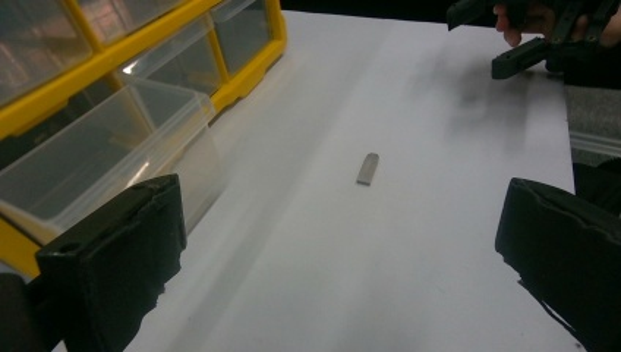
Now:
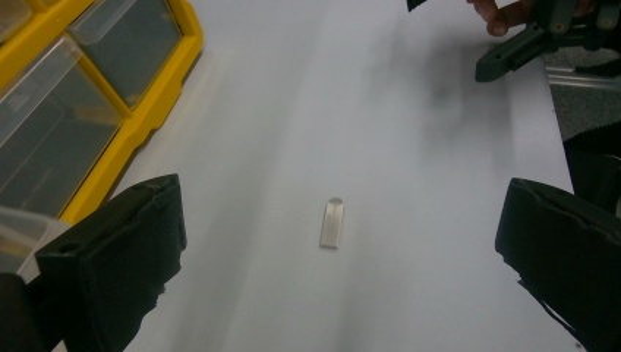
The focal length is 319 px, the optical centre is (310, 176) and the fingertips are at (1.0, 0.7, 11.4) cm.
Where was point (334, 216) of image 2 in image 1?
[371, 165]
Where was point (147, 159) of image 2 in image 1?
[230, 117]
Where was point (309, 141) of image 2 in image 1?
[358, 117]
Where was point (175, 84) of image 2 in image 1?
[260, 70]
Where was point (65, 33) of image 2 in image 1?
[208, 10]
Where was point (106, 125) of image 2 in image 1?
[209, 86]
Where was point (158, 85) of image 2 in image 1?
[250, 67]
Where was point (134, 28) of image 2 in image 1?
[238, 29]
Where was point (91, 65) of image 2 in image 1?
[215, 37]
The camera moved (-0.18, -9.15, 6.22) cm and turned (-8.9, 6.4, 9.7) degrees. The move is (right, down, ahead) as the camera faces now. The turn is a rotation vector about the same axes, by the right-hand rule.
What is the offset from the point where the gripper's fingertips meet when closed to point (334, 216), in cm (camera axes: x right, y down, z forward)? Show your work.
Same point in image 1: (371, 165)
Lens distortion: small
Corrected for the turn = (371, 165) rotated by (8.9, -6.4, -9.7) degrees = (329, 108)
Shift in y = 108 − 216 = -108 px
Pixels from centre = 108 − 176 = -68 px
Depth = (focal length × move down − pixels from centre × move ahead) ÷ shift = (319 × (-9.15) − (-68) × 6.22) ÷ (-108) = (-2918.85 − (-422.96)) ÷ (-108) = -2495.89 ÷ (-108) = 23.1 cm
Right of the camera = (x − centre x) × depth ÷ focal length = (334 − 310) × 23.1 ÷ 319 = 1.7 cm
Down from the camera = (y − centre y) × depth ÷ focal length = (216 − 176) × 23.1 ÷ 319 = 2.9 cm
Offset = (right, down, depth) − fingertips = (1.7, 2.9, 23.1) − (1.0, 0.7, 11.4) = (0.7, 2.2, 11.7) cm
If I closed now, would that point be between the fingertips? no
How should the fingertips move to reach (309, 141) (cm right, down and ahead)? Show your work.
Same point in image 1: (358, 117)
Lens distortion: small
Corrected for the turn = (358, 117) rotated by (8.9, -6.4, -9.7) degrees = (308, 60)
Shift in y = 60 − 141 = -81 px
Pixels from centre = 60 − 176 = -116 px
Depth = (focal length × move down − pixels from centre × move ahead) ÷ shift = (319 × (-9.15) − (-116) × 6.22) ÷ (-81) = (-2918.85 − (-721.52)) ÷ (-81) = -2197.33 ÷ (-81) = 27.1 cm
Right of the camera = (x − centre x) × depth ÷ focal length = (309 − 310) × 27.1 ÷ 319 = -0.1 cm
Down from the camera = (y − centre y) × depth ÷ focal length = (141 − 176) × 27.1 ÷ 319 = -3.0 cm
Offset = (right, down, depth) − fingertips = (-0.1, -3.0, 27.1) − (1.0, 0.7, 11.4) = (-1.1, -3.7, 15.7) cm
If I closed now, would that point be between the fingertips? no
